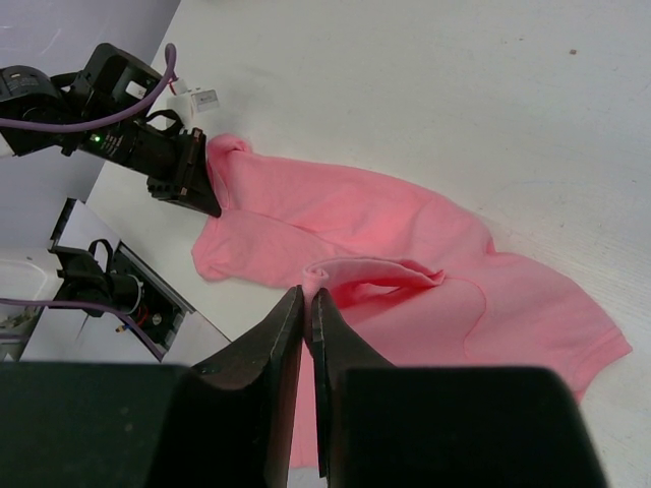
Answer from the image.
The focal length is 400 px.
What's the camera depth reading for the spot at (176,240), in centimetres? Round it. 65
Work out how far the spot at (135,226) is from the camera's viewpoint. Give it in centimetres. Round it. 71
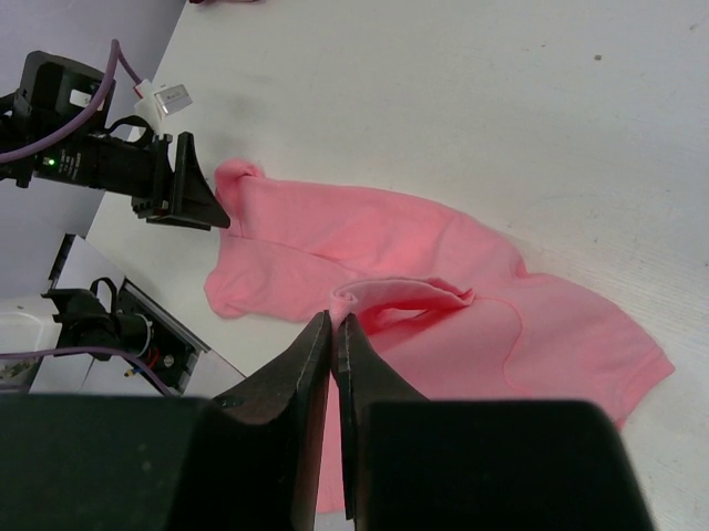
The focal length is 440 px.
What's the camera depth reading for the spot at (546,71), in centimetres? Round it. 44
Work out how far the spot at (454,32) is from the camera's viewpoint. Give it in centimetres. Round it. 49
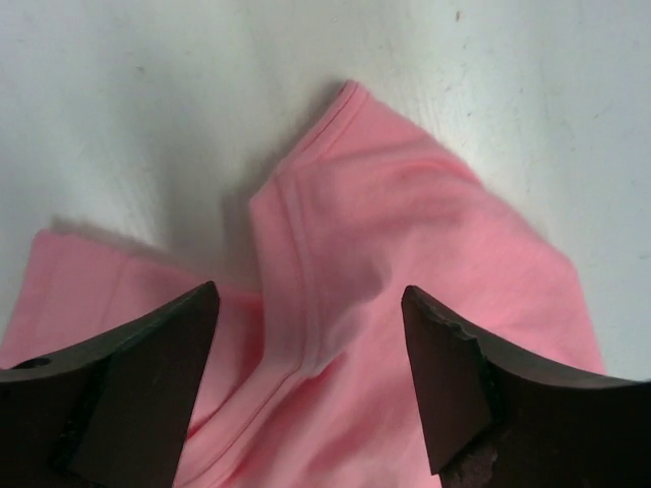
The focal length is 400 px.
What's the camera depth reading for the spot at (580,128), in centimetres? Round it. 19
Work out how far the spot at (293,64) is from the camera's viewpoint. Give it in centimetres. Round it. 16
